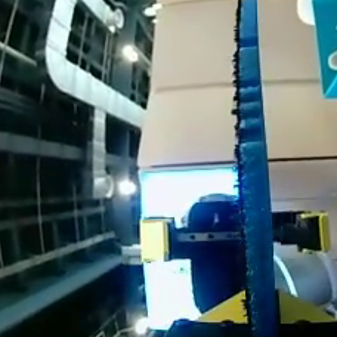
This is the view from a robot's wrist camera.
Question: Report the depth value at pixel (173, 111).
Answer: 228.1 cm

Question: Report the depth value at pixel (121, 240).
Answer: 726.8 cm

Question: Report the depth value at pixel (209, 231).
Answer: 25.5 cm

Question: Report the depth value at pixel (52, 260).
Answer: 592.2 cm

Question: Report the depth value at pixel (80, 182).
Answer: 672.6 cm

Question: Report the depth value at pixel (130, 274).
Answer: 708.9 cm

